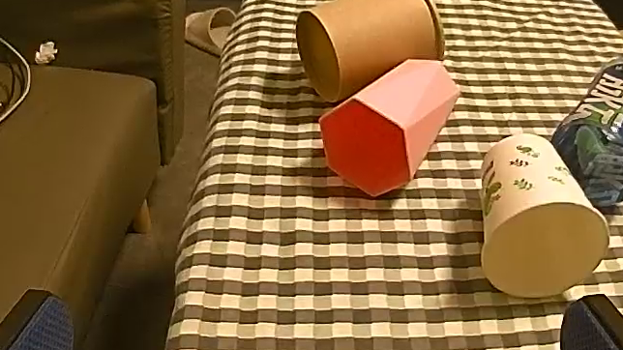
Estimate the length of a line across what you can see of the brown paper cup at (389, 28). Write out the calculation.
Real size ≈ 11.0 cm
Edge pixels: (304, 62), (436, 10)
Size in the image = √((436 - 304)² + (62 - 10)²) = 142 px
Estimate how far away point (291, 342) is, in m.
0.295
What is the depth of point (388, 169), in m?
0.364
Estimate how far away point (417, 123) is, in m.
0.360
